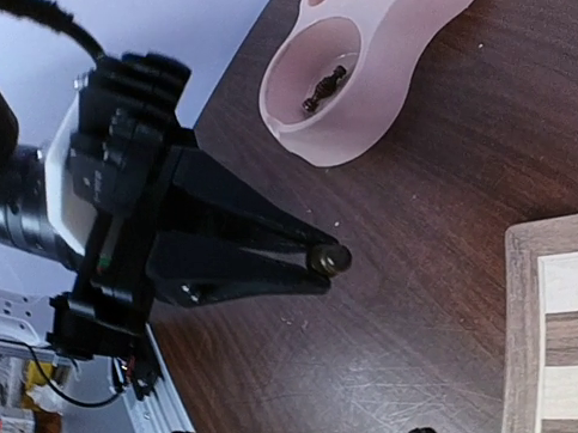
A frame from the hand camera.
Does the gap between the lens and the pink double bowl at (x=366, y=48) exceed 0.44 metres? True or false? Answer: False
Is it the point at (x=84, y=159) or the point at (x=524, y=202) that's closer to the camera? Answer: point at (x=84, y=159)
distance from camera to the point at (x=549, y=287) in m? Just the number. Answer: 0.193
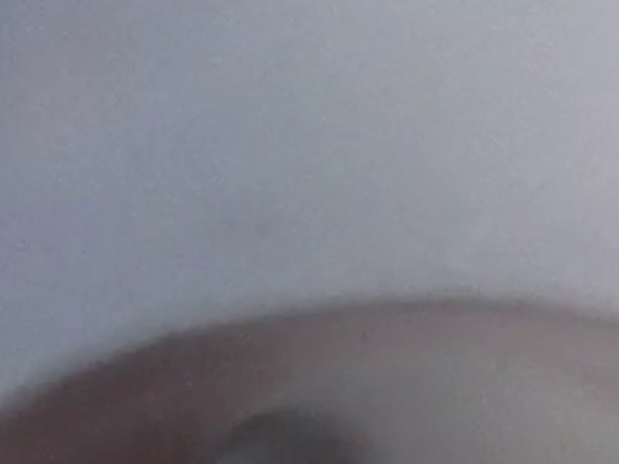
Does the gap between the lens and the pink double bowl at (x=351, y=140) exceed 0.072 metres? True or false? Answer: False
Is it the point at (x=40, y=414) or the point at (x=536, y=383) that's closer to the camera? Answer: point at (x=40, y=414)
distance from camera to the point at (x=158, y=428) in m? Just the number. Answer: 0.084
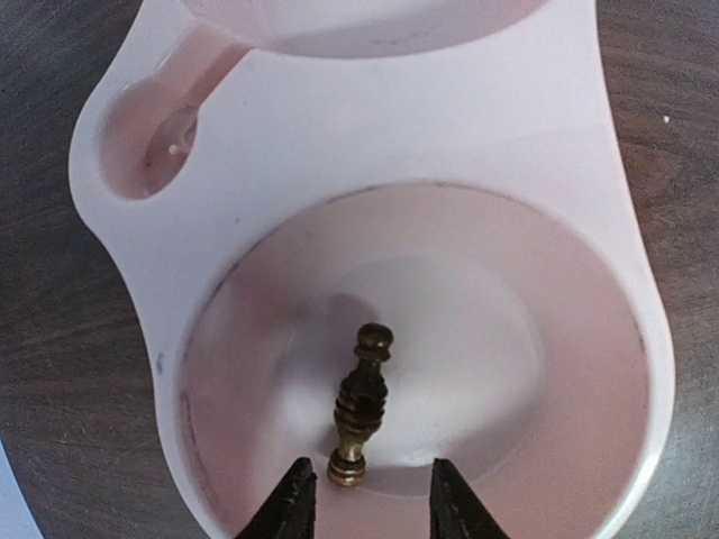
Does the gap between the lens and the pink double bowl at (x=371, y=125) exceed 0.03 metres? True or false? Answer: True
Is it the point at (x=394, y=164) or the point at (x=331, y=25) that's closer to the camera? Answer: point at (x=394, y=164)
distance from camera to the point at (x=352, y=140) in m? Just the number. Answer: 0.076
